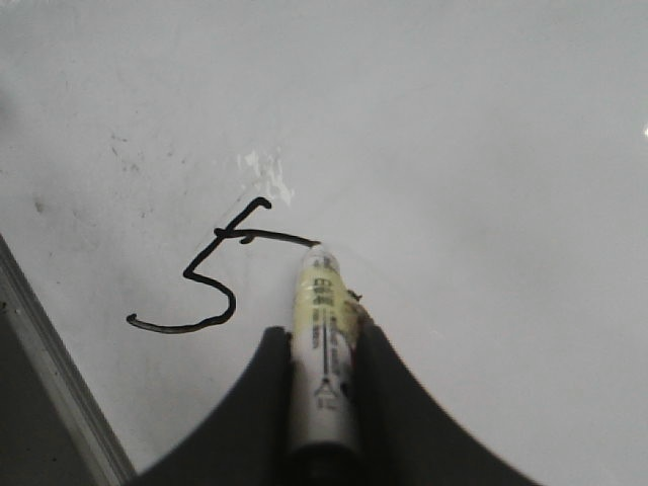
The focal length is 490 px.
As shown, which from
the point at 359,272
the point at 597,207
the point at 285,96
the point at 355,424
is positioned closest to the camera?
the point at 355,424

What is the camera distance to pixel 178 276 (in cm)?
23.7

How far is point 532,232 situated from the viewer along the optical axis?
18.3cm

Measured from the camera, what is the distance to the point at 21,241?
27.7cm

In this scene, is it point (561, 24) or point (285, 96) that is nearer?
point (561, 24)

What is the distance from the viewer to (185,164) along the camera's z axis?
247 mm

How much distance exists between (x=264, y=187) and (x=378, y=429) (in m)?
0.16

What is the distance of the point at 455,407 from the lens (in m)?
0.18

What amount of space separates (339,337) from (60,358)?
0.20m

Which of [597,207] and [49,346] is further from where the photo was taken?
[49,346]

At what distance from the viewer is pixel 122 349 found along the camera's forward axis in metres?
0.24

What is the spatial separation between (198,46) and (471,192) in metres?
0.16

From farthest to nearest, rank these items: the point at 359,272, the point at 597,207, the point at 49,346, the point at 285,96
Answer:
the point at 49,346, the point at 285,96, the point at 359,272, the point at 597,207

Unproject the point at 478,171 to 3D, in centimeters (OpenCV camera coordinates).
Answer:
(5.9, -2.4, 19.4)

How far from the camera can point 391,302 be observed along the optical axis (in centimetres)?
19.9

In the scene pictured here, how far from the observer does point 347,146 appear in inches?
8.54

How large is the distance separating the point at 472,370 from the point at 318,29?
0.535ft

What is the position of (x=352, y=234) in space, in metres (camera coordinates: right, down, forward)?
(0.010, 0.001, 0.210)

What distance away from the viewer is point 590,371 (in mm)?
169

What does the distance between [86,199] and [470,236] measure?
0.652 ft

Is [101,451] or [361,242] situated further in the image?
[101,451]

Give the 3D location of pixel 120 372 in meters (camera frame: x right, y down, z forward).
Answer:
(-0.099, 0.067, 0.240)

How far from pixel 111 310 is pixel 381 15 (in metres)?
0.19
